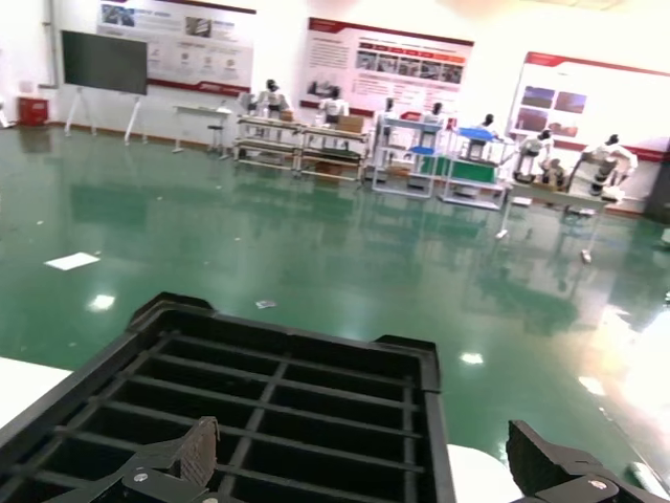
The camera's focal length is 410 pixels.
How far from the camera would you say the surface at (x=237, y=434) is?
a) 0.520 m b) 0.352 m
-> b) 0.352 m
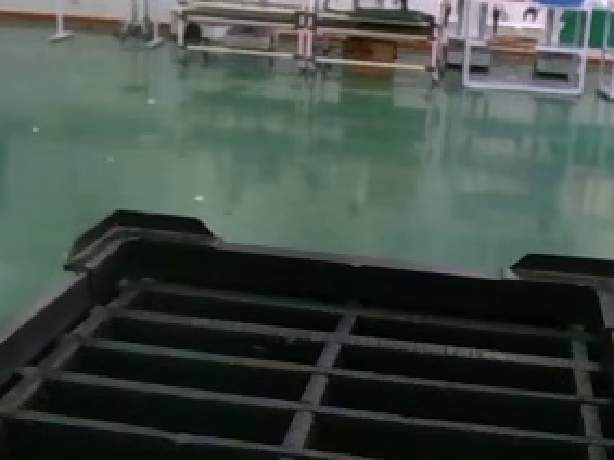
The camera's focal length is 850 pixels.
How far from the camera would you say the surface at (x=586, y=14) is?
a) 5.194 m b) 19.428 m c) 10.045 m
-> a) 5.194 m
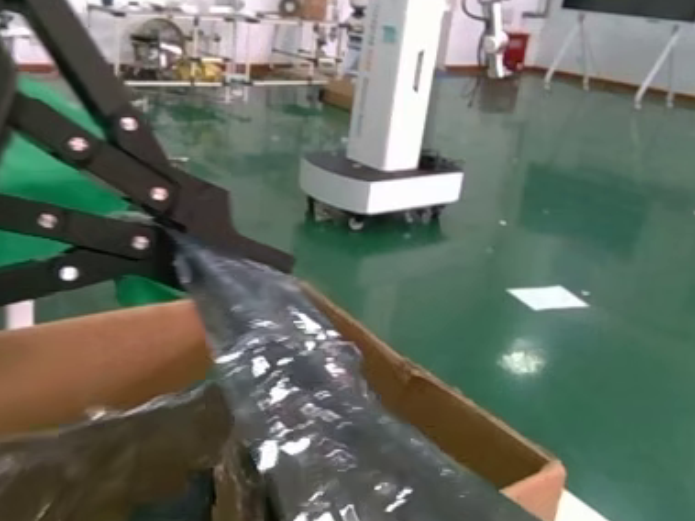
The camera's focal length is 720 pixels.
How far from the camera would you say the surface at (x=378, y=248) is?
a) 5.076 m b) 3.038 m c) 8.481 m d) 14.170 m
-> b) 3.038 m
